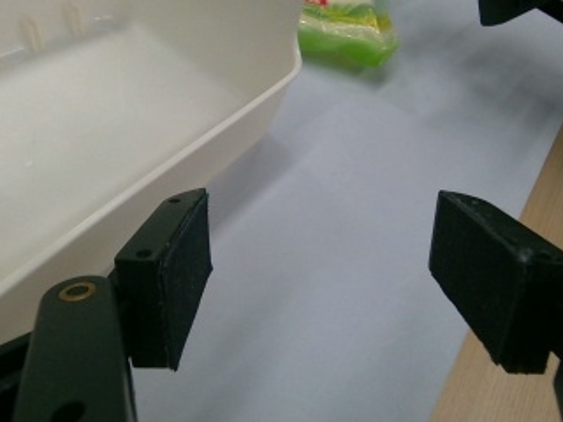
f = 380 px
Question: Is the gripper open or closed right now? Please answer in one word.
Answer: Open

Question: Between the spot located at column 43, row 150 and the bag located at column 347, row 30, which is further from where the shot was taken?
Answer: The bag.

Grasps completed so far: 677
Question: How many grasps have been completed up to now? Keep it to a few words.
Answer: 677 grasps

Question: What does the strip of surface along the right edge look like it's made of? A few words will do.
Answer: Light brown wood

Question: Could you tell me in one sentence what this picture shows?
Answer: Black gripper fingers hover over a pale surface beside a large white container, with a shiny green package near the top and a strip of wood-like surface on the right.

